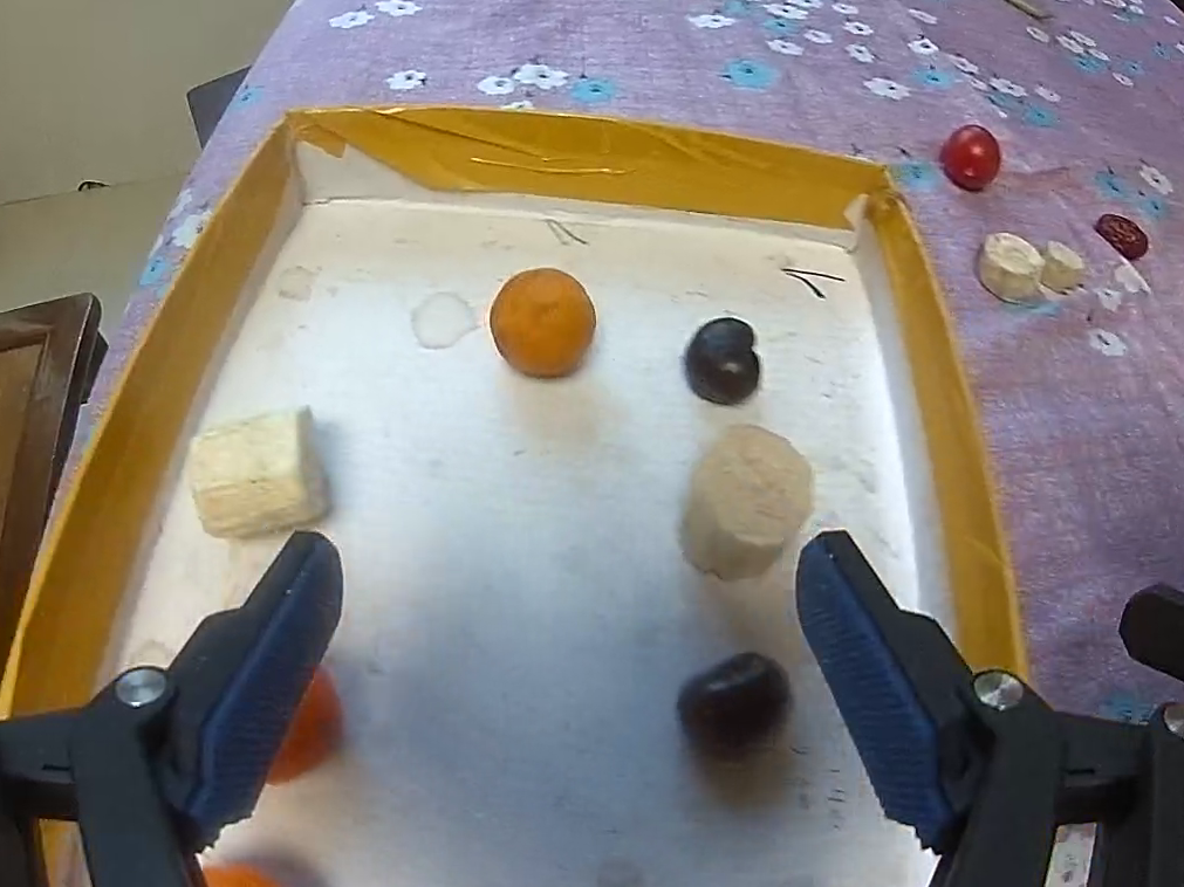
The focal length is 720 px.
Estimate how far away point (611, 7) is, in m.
0.396
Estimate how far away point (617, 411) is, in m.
0.220
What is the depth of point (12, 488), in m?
0.485
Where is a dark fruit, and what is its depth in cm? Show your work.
Pixel: (717, 362)
Opposite edges: (722, 317), (722, 404)
Size in the image = 404 - 317 = 87 px
True size: about 2.7 cm
Distance from the camera = focal length * true size / size in the image = 720 * 2.7 / 87 = 22.3 cm
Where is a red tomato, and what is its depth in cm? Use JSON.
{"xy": [971, 151], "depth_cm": 28.5}
